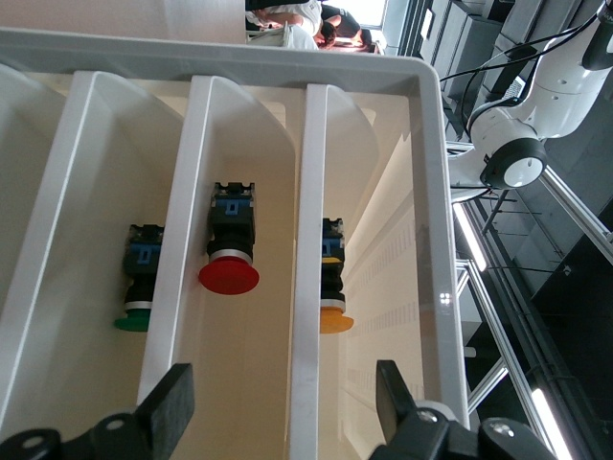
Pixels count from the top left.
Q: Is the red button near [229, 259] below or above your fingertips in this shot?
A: In the shot, the red button near [229, 259] is above the fingertips.
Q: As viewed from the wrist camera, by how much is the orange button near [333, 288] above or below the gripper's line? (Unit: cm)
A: Jog 1.8 centimetres up.
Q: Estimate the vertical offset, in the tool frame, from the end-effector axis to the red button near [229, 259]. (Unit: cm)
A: It's 4.0 centimetres up in the gripper's frame.
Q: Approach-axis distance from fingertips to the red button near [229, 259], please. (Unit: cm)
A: About 7.8 centimetres.
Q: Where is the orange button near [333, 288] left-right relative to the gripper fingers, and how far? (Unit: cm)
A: Around 2.7 centimetres to the right.
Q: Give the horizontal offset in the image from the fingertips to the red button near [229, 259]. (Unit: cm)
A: 4.1 centimetres to the left or so.
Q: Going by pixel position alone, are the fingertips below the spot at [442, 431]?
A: No.
